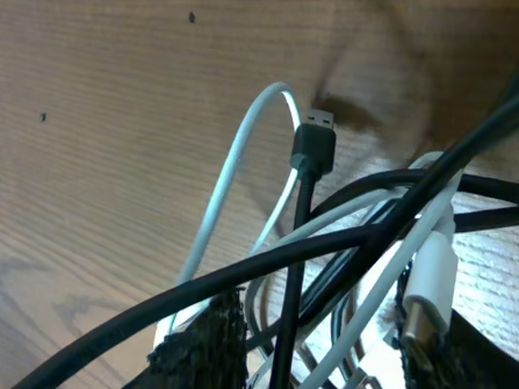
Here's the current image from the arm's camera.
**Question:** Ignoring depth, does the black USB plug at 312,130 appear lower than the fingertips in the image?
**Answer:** No.

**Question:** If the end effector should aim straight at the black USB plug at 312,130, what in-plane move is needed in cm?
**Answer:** 0.1 centimetres right and 3.1 centimetres up to line up with the black USB plug at 312,130.

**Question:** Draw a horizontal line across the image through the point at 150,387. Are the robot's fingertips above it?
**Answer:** Yes.

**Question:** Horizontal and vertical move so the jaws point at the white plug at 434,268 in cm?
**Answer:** The move is 2.8 centimetres right and 1.9 centimetres up.

